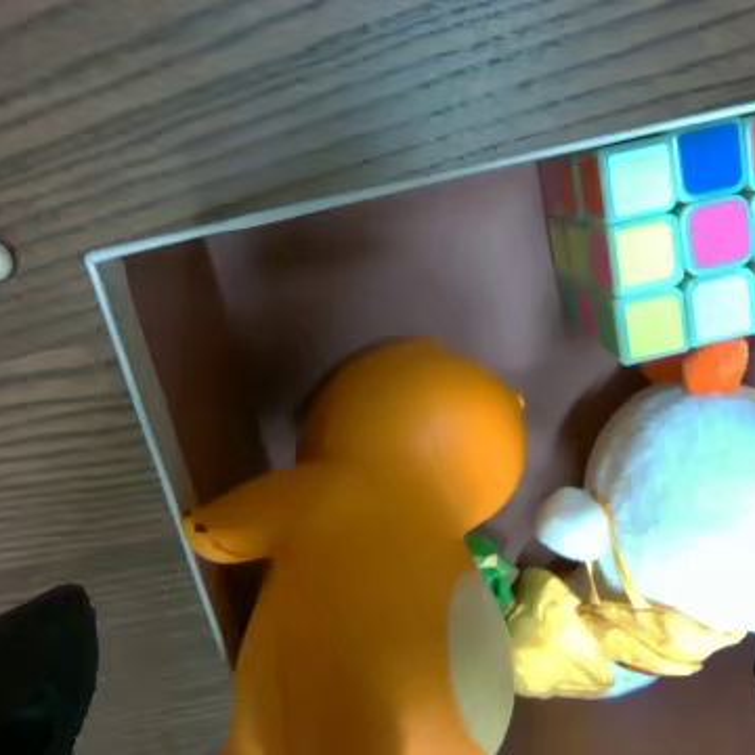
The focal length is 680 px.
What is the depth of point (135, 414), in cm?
23.5
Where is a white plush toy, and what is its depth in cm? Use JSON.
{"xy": [716, 470], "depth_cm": 18.3}
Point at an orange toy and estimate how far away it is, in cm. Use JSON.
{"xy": [376, 672], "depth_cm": 12.6}
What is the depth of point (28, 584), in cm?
24.7
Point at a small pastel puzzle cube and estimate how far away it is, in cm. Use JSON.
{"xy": [684, 210], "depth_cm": 17.3}
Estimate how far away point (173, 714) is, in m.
0.265
